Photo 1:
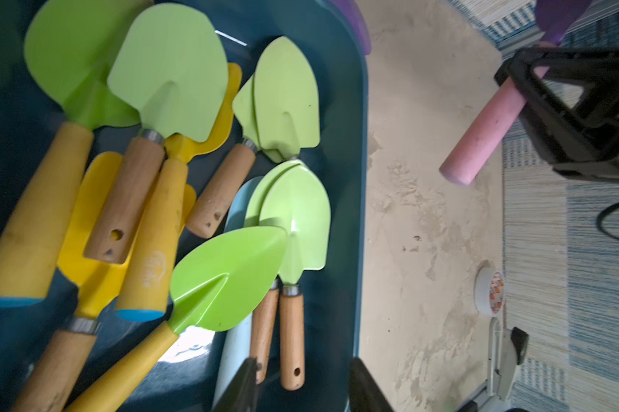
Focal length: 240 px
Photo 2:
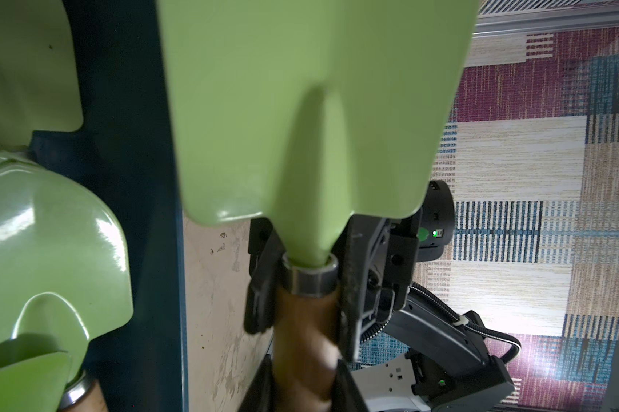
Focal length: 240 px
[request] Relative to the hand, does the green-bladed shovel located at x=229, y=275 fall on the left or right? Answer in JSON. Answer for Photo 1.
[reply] {"answer": "left"}
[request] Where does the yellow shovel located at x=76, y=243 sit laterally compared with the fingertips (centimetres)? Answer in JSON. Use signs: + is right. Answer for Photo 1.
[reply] {"right_cm": -15.0}
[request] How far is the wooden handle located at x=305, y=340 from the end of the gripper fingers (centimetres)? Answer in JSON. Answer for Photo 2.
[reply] {"answer_cm": 2.8}
